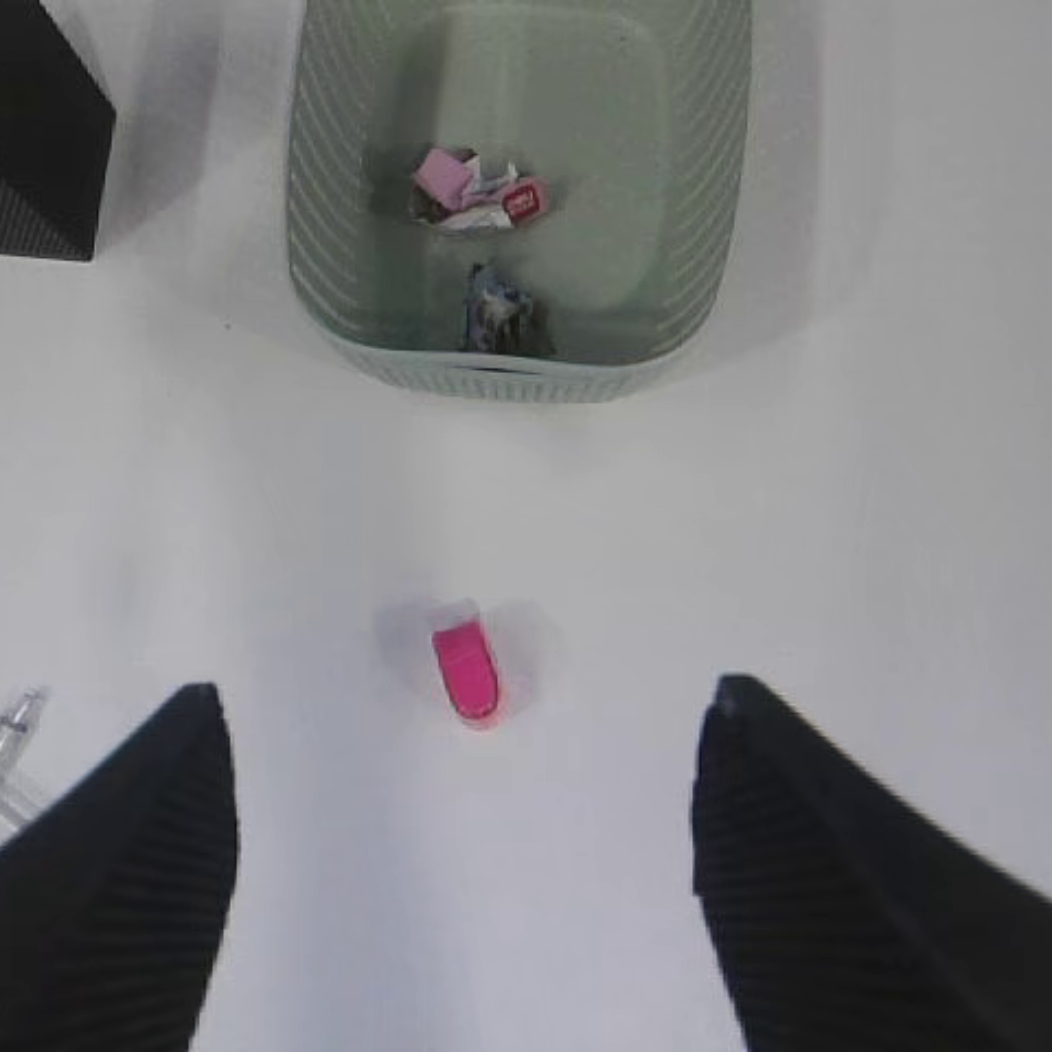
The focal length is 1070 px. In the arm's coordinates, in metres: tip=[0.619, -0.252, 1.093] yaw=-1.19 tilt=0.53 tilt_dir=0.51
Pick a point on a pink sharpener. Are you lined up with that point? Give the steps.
Pink sharpener: at (465, 656)
Where the gripper would land: (498, 622)
Error right in the image ≈ -0.012 m
Error up in the image ≈ -0.010 m
Image right, in the arm's axes = (cos(yaw), sin(yaw)) = (cos(-1.19), sin(-1.19)) = (0.372, -0.928)
Image up, in the arm's axes = (-sin(yaw), cos(yaw)) = (0.928, 0.372)
Move = error right × image right + error up × image up = -0.012 × (0.372, -0.928) + (-0.010) × (0.928, 0.372) = (-0.014, 0.007) m
Target = tip + move = (0.619, -0.252) + (-0.014, 0.007) = (0.605, -0.245) m
Distance to move = √((-0.014)² + 0.007²) = 0.016 m
Lined up (within 0.02 m)? 0.016 < 0.02, so yes
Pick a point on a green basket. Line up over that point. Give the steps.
Green basket: at (616, 99)
Where the gripper would land: (498, 622)
Error right in the image ≈ 0.053 m
Error up in the image ≈ 0.223 m
Image right, in the arm's axes = (cos(yaw), sin(yaw)) = (cos(-1.19), sin(-1.19)) = (0.372, -0.928)
Image up, in the arm's axes = (-sin(yaw), cos(yaw)) = (0.928, 0.372)
Move = error right × image right + error up × image up = 0.053 × (0.372, -0.928) + 0.223 × (0.928, 0.372) = (0.227, 0.034) m
Target = tip + move = (0.619, -0.252) + (0.227, 0.034) = (0.846, -0.218) m
Distance to move = √(0.227² + 0.034²) = 0.230 m
Lined up to begin with (within 0.02 m)? 0.230 ≥ 0.02, so no
